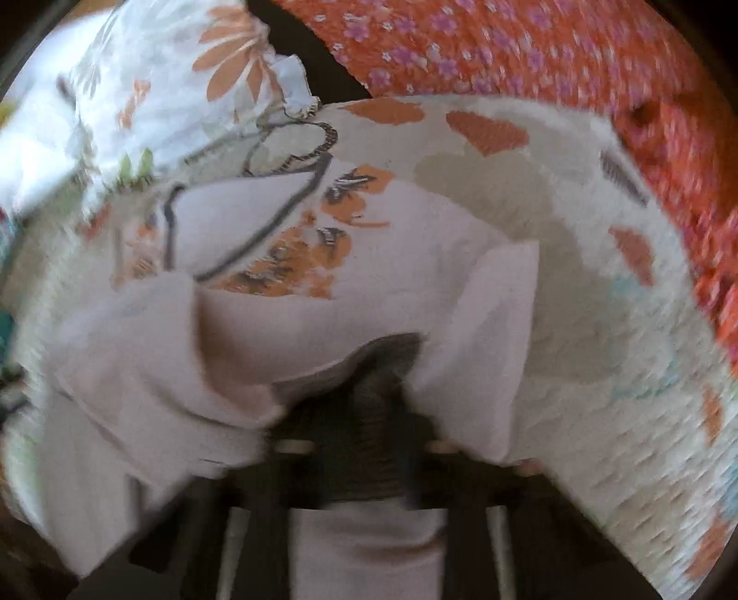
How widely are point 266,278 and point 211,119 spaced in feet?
0.872

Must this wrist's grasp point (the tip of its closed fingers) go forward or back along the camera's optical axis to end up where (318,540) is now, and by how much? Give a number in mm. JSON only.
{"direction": "back", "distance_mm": 29}

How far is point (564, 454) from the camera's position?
113 mm

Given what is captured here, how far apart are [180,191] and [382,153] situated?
0.216 meters

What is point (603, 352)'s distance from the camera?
13.3 centimetres

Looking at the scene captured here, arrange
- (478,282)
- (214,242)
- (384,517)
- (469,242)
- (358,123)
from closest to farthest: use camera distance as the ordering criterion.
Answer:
(384,517), (478,282), (469,242), (214,242), (358,123)

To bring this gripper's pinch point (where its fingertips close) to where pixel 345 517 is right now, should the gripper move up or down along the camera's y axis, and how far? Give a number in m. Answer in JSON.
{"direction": "down", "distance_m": 0.054}

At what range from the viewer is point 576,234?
16.6 centimetres

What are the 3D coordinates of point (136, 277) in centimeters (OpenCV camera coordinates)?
(-21.6, -3.8, 20.4)

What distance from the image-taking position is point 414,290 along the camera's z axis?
15.3 centimetres

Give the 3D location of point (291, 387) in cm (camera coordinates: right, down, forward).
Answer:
(-3.5, 3.3, 13.1)

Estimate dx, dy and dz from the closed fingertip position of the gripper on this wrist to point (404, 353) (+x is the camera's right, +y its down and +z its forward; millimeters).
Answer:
(18, -19, 6)

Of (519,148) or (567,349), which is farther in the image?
(519,148)

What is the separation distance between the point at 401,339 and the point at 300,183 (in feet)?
0.487

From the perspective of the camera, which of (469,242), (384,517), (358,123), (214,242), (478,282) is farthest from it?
(358,123)

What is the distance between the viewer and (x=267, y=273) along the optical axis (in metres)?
0.168

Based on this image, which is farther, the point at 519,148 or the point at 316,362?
the point at 519,148

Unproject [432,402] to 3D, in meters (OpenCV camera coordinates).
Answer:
(0.031, 0.039, 0.122)

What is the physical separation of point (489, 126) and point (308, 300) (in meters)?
0.255

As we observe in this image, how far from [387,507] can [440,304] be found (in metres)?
0.105

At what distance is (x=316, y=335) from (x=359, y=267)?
4.6cm

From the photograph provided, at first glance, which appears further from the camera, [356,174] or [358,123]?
[358,123]

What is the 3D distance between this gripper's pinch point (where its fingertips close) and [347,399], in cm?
0.9

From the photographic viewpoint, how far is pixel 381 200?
0.592 feet

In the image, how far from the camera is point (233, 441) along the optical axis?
0.116 meters

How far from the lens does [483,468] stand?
7.0 centimetres

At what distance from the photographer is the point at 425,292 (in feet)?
0.502
